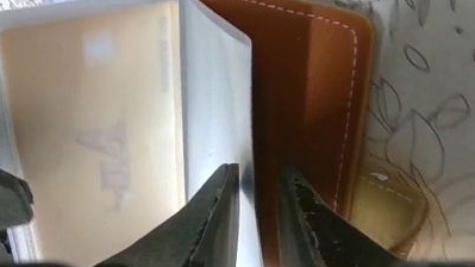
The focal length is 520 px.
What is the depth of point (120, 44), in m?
0.15
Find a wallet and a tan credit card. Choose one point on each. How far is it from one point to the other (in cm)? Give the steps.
Wallet: pixel (312, 37), depth: about 13.5 cm
Tan credit card: pixel (95, 124), depth: about 15.3 cm
Difference in the image plane: about 6.7 cm
Depth difference = 15.3 - 13.5 = 1.8 cm
Straight-line distance = sqrt(difference in the image plane^2 + depth difference^2) = sqrt(6.7^2 + 1.8^2) = 6.9 cm
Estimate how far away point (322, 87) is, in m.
0.14
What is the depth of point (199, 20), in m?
0.15
